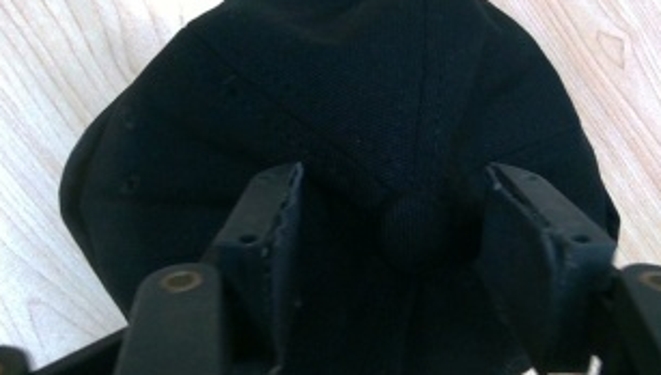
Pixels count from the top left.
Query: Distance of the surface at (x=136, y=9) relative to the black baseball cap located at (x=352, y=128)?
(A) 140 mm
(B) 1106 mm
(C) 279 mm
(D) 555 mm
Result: (A) 140 mm
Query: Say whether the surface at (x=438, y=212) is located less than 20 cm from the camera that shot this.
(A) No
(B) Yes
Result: (B) Yes
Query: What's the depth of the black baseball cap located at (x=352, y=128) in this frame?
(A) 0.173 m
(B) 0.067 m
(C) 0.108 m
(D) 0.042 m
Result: (C) 0.108 m
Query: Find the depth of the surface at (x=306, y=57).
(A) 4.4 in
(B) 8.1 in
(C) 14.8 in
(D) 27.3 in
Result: (A) 4.4 in
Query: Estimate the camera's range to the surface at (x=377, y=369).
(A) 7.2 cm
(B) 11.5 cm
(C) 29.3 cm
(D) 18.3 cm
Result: (B) 11.5 cm
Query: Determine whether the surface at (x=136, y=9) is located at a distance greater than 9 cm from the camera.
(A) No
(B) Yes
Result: (B) Yes
